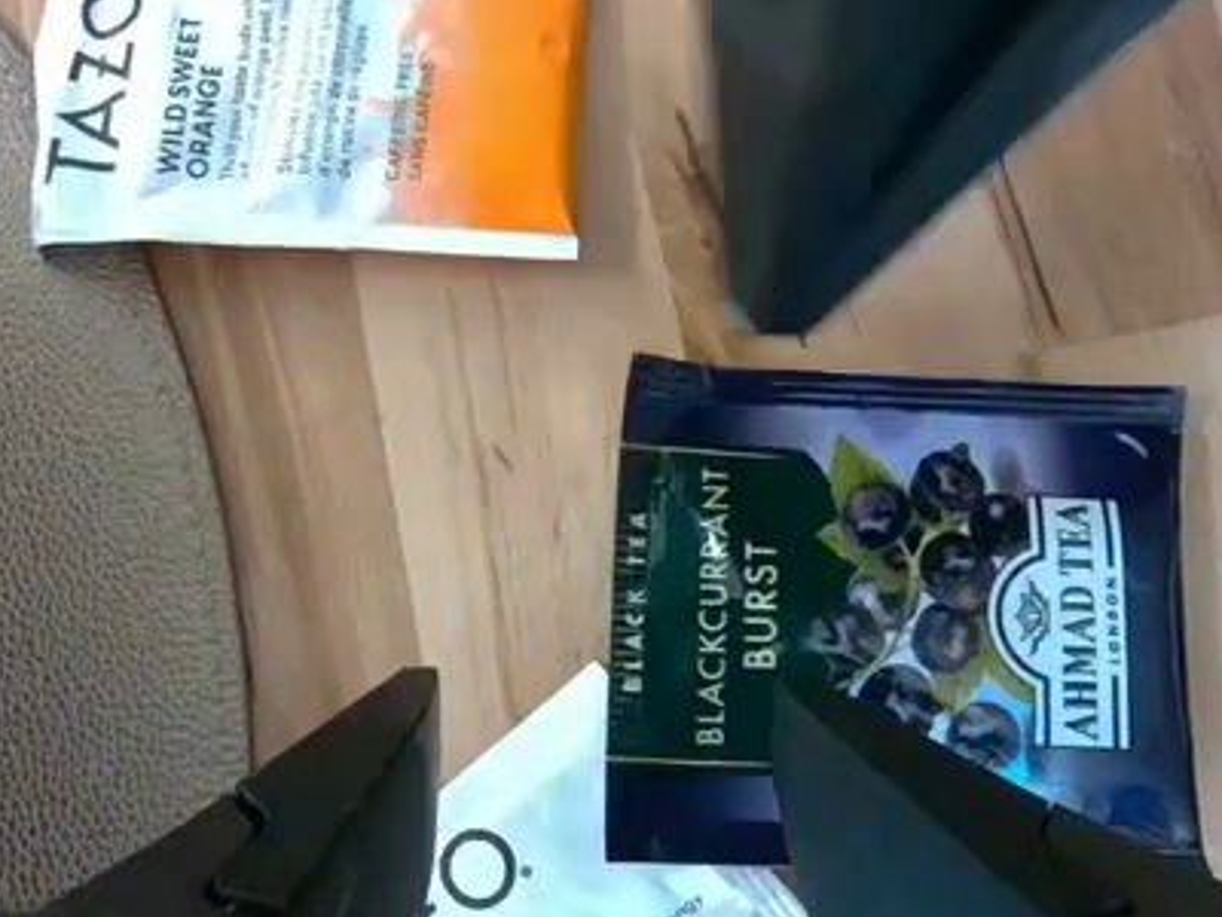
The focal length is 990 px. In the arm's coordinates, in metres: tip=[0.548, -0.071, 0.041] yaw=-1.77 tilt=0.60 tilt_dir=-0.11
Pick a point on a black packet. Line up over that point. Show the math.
Black packet: at (899, 539)
Spot straight below the gripper: (624, 738)
Offset right in the picture: about 0.037 m
Offset up in the picture: about 0.025 m
Picture right, in the arm's axes = (cos(yaw), sin(yaw)) = (cos(-1.77), sin(-1.77)) = (-0.198, -0.980)
Picture up, in the arm's axes = (-sin(yaw), cos(yaw)) = (0.980, -0.198)
Move = offset right * picture right + offset up * picture up = 0.037 * (-0.198, -0.980) + 0.025 * (0.980, -0.198) = (0.017, -0.041) m
Target = tip + move = (0.548, -0.071) + (0.017, -0.041) = (0.565, -0.112) m
Length of the move = sqrt(0.017^2 + (-0.041)^2) = 0.044 m
Lined up before moving (within 0.02 m)? 0.044 >= 0.02, so no
